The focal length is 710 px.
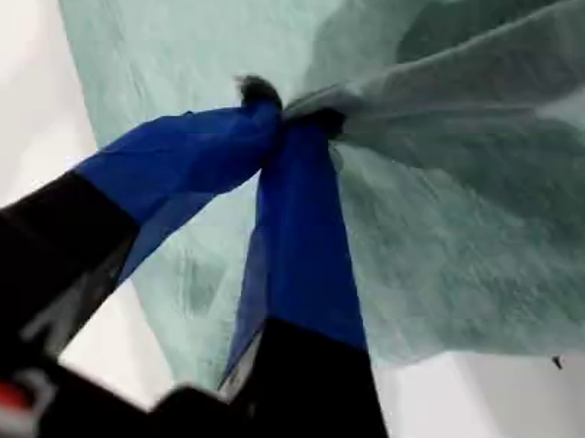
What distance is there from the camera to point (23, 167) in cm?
32.2

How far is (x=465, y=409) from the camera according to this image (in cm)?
20.5

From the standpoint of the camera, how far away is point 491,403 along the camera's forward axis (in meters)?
0.200

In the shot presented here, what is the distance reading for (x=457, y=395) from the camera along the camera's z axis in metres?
0.205

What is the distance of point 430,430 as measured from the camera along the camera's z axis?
214 millimetres

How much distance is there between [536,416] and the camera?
19.3 centimetres
